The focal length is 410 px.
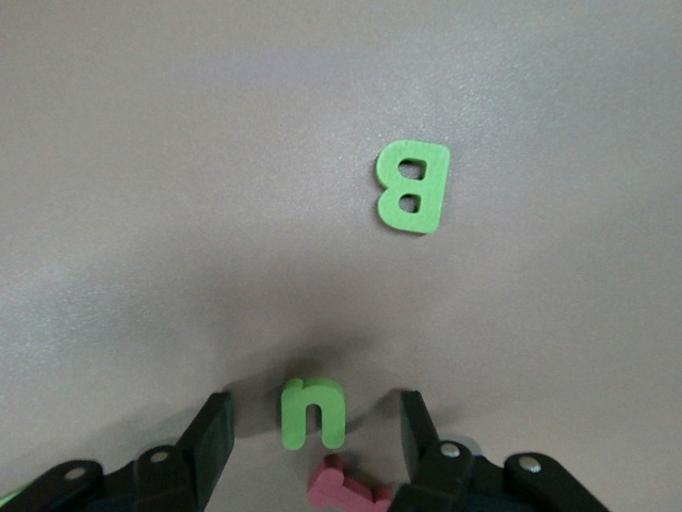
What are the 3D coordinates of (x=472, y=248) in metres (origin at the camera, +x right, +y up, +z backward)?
(0.048, 0.004, -0.152)

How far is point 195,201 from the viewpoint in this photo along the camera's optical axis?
0.487ft

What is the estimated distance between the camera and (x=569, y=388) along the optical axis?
0.158m

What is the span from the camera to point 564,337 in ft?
0.513

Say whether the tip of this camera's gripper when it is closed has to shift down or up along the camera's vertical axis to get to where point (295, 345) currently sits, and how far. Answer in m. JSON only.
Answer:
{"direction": "up", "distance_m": 0.027}

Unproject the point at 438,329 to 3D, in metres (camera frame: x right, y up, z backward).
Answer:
(0.036, -0.027, -0.155)

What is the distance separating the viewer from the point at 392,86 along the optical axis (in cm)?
14.6

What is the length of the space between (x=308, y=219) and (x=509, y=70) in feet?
0.295

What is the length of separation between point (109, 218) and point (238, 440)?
0.095 m

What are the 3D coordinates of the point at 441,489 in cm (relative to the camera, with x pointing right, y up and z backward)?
(2.2, -5.3, -9.3)

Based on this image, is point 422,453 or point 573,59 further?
point 573,59

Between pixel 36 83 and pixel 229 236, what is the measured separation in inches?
3.35

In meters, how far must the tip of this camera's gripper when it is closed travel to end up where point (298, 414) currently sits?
0.017

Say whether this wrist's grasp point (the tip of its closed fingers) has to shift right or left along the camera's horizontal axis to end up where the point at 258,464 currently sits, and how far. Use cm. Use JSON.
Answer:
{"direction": "left", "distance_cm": 2.2}

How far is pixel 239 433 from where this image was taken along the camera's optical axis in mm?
156

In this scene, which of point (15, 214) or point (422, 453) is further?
point (15, 214)

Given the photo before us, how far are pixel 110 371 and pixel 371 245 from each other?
10.8 cm

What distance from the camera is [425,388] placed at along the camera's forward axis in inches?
6.17

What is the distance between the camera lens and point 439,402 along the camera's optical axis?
15.7 centimetres

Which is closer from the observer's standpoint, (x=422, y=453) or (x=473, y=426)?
(x=422, y=453)

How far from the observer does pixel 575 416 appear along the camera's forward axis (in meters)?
0.159

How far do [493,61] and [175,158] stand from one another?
119 mm

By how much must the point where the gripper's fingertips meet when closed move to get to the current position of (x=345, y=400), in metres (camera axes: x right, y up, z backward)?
(0.012, 0.006, 0.007)

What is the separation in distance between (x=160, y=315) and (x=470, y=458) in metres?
0.115

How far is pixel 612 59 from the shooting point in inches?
5.80
